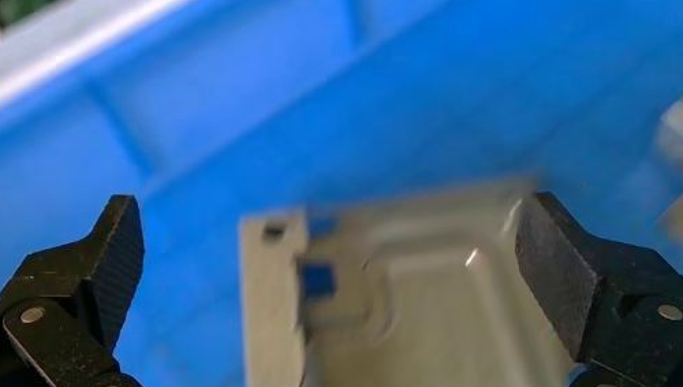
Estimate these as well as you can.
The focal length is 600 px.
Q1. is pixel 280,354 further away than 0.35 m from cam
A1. Nope.

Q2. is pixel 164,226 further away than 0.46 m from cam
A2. Nope.

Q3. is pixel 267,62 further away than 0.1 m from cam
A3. Yep.

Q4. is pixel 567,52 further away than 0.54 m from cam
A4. Nope.

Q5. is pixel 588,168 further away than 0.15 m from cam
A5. Yep.

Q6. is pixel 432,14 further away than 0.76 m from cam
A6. Nope.

